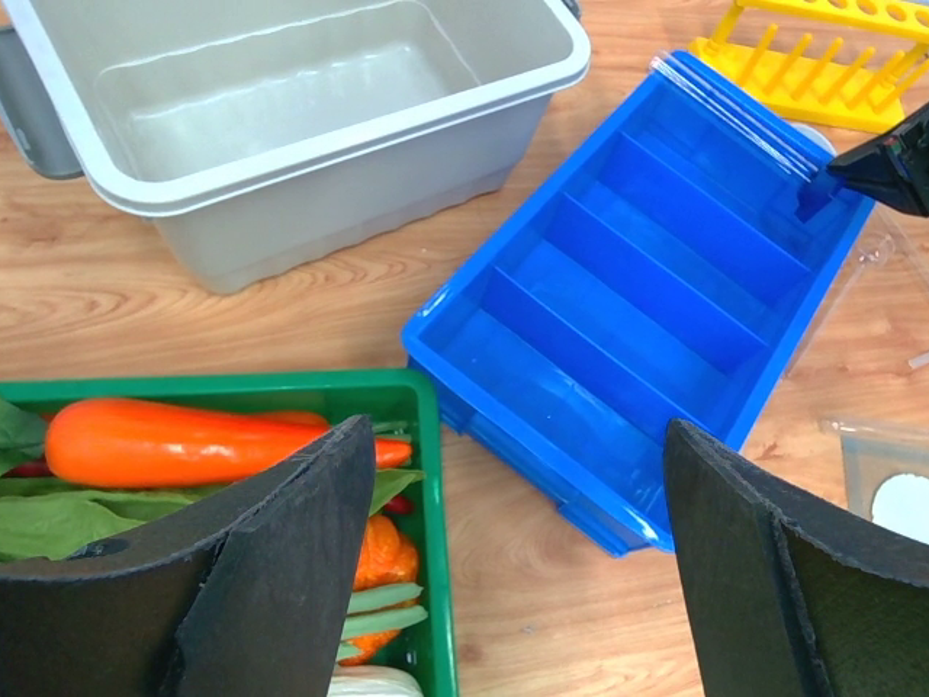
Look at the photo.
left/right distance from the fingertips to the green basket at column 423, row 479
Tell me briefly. Close to 5.4 cm to the left.
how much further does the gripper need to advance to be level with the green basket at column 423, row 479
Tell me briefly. About 8.4 cm.
